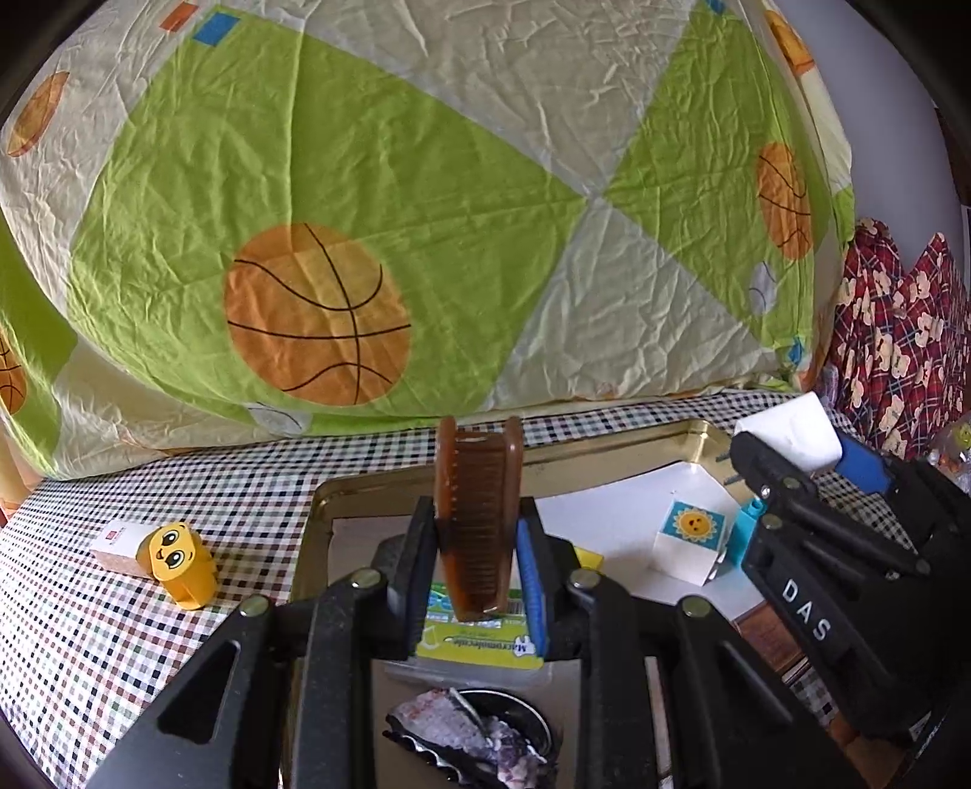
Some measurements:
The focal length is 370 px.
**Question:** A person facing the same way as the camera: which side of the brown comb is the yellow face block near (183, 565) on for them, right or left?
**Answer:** left

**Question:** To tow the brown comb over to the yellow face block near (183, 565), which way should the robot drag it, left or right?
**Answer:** left

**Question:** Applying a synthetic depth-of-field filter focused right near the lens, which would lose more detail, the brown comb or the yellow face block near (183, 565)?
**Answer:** the yellow face block

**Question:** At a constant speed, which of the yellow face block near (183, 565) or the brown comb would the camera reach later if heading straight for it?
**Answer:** the yellow face block

